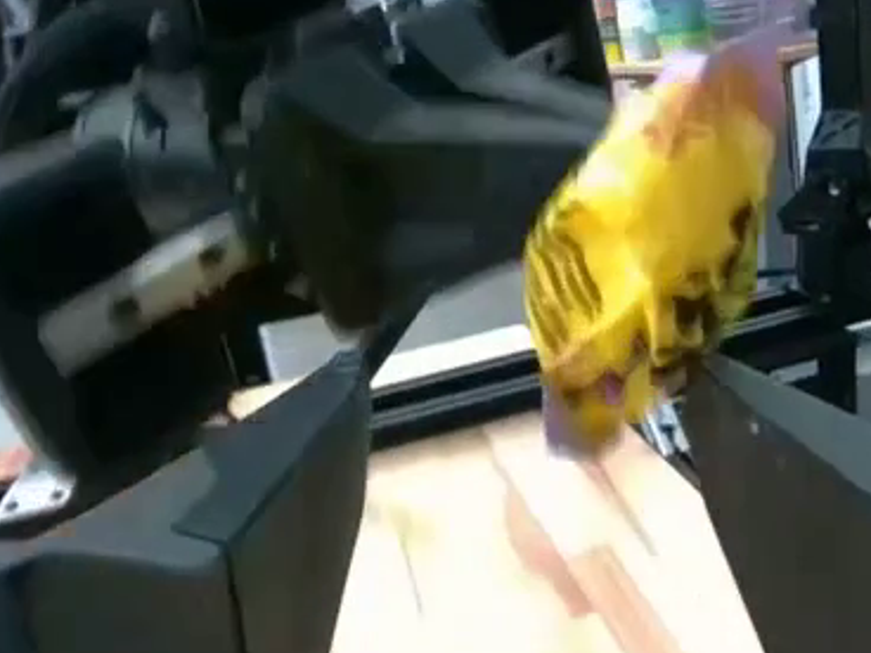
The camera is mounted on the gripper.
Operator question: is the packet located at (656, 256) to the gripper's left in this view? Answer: No
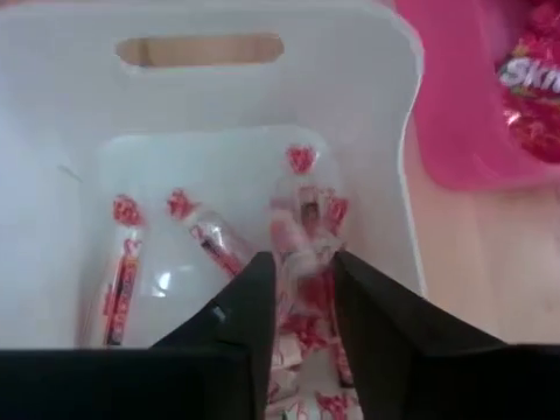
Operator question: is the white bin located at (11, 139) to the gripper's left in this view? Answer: Yes
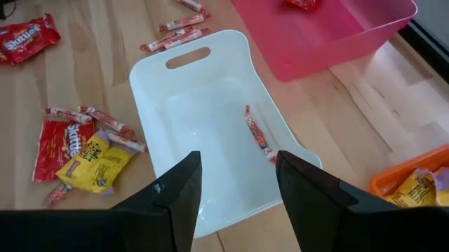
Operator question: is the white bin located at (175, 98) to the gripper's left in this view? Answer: Yes
